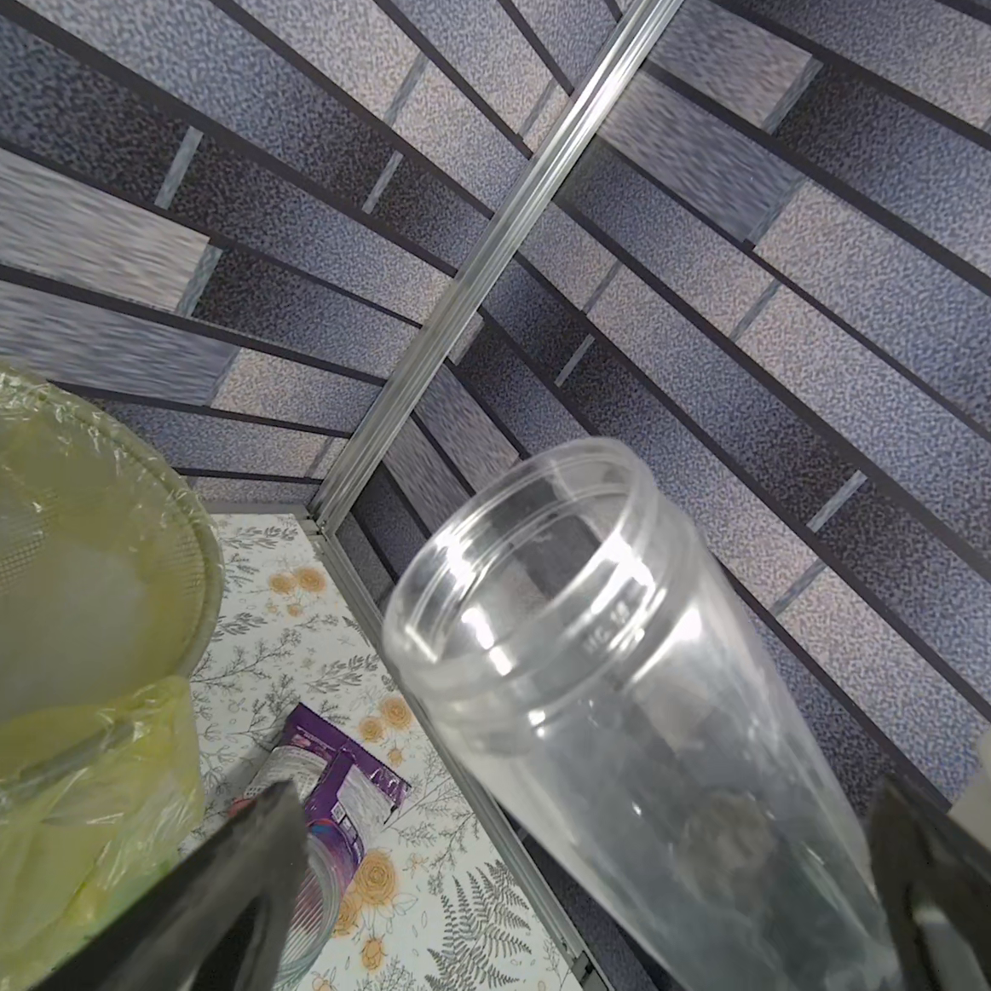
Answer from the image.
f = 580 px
the crinkled yellow bag at (22, 844) offset from gripper (L/R) (centimetres): 18.7 left
wrist image vertical delta from the tool axis to the crinkled yellow bag at (22, 844) (centimetres): 10.1 down
